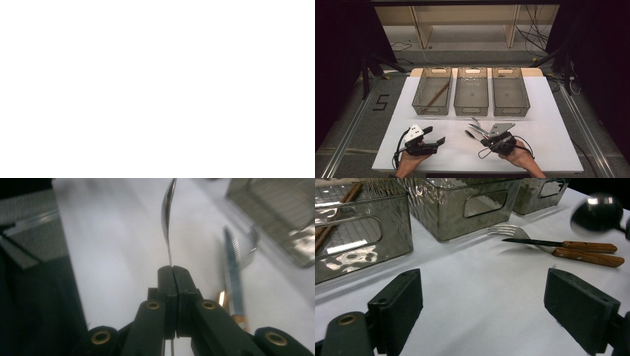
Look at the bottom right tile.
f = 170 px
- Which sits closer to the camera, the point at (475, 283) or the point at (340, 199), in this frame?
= point at (475, 283)
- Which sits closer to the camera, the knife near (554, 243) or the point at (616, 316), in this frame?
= point at (616, 316)
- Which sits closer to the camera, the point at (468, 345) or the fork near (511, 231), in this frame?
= point at (468, 345)
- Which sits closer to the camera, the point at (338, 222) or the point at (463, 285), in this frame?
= point at (338, 222)
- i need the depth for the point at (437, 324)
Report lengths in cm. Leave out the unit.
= 15.5
